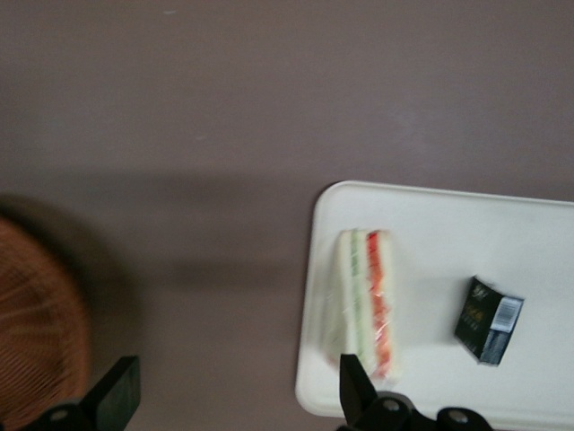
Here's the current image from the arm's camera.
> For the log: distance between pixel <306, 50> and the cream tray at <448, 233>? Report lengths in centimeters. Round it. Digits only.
24
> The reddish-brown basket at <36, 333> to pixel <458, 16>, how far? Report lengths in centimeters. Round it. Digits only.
54
